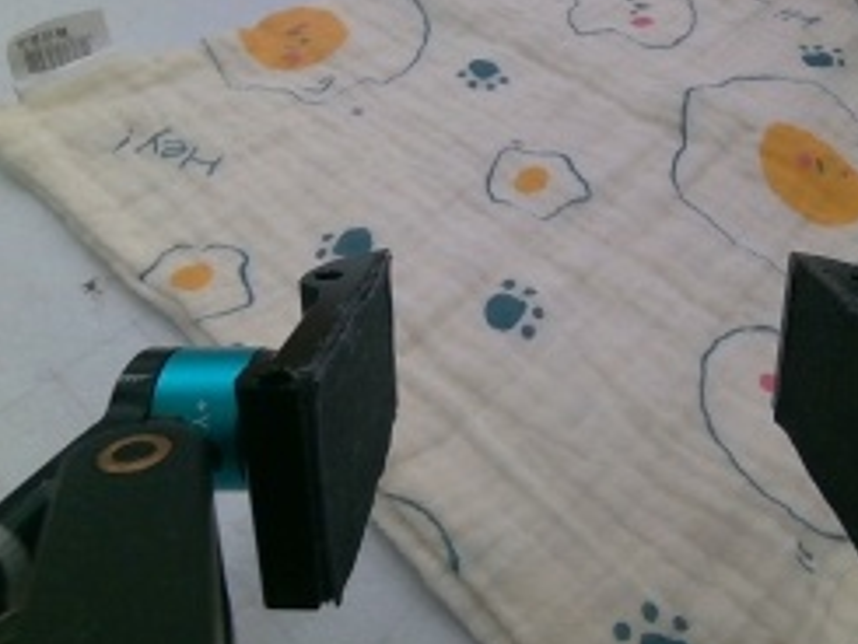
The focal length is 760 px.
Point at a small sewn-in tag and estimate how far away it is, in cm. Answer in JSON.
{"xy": [64, 40], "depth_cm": 24.5}
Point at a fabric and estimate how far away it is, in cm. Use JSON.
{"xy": [625, 99], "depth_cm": 24.4}
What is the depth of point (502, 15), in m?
0.277
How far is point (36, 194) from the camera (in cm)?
20.6
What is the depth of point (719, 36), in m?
0.273
